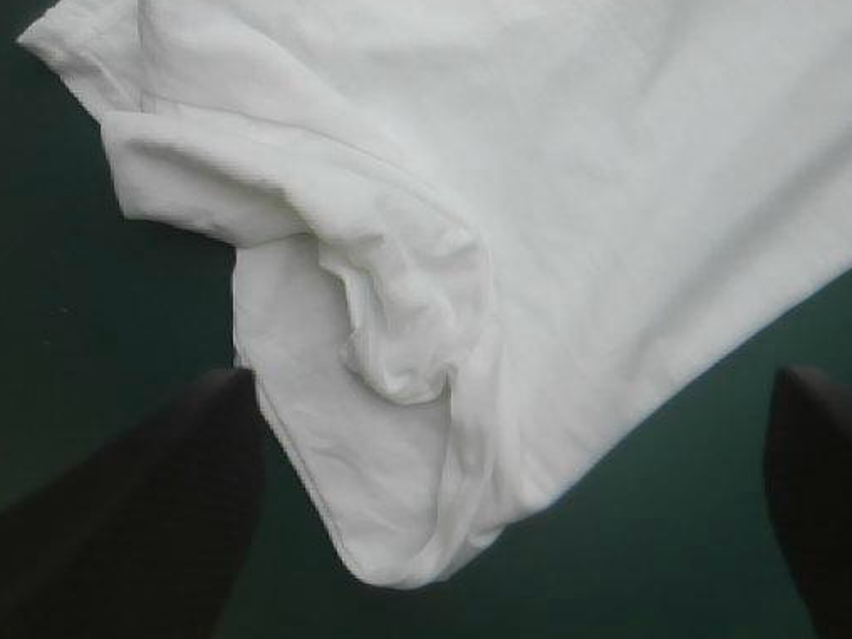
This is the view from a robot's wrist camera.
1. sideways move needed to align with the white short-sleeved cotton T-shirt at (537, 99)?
1.1 centimeters to the right
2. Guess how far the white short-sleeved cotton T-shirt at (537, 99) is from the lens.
35.2 centimeters
